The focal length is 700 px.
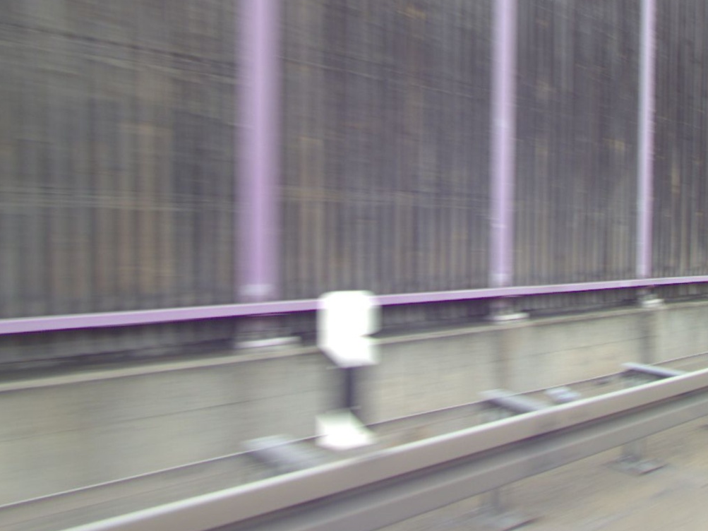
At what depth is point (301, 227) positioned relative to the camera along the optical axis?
3963mm

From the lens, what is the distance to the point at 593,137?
5644mm

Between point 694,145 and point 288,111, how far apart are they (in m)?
4.66

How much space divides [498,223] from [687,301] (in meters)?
2.76

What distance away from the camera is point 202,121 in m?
3.66

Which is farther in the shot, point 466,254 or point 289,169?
point 466,254

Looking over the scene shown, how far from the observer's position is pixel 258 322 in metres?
3.86

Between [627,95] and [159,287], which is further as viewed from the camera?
[627,95]

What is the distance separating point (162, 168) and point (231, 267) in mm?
604

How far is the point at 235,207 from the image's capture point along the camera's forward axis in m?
3.76

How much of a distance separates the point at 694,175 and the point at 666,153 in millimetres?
580

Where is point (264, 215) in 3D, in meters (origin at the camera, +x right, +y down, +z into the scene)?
(-0.49, -0.26, 3.87)

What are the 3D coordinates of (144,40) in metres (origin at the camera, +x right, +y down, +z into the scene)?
(-1.00, -1.04, 3.40)

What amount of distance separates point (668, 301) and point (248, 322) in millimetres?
4422

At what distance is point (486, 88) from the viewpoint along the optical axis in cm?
487

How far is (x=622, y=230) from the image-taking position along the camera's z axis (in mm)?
5967

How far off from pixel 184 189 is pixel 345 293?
1.17 metres

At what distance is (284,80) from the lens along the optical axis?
3.86 metres

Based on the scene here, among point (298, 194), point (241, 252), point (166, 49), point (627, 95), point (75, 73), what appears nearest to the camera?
point (75, 73)

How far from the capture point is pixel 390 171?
14.3 ft

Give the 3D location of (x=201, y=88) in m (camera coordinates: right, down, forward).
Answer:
(-0.77, -0.86, 3.58)

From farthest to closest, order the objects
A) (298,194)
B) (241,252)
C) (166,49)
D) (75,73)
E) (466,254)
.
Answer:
(466,254) > (298,194) > (241,252) > (166,49) > (75,73)

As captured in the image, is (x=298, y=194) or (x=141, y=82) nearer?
(x=141, y=82)
